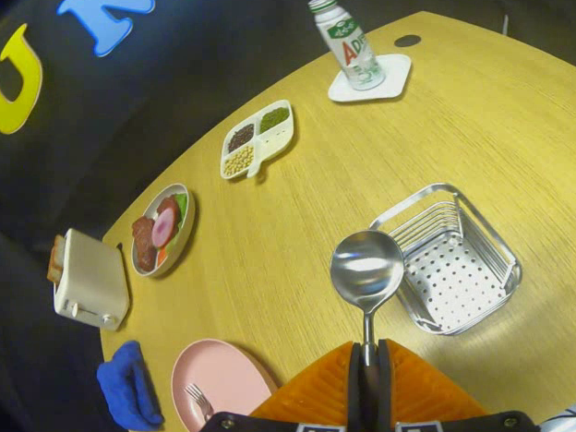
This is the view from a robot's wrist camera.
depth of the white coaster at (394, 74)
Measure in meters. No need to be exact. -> It's 0.43 metres away.
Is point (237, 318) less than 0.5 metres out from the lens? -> Yep.
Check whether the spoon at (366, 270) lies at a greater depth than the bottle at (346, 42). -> Nope.
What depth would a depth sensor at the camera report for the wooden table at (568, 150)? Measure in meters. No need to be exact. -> I'd estimate 0.22 metres.
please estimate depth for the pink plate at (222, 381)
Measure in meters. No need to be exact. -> The pink plate at (222, 381) sits about 0.32 metres away.
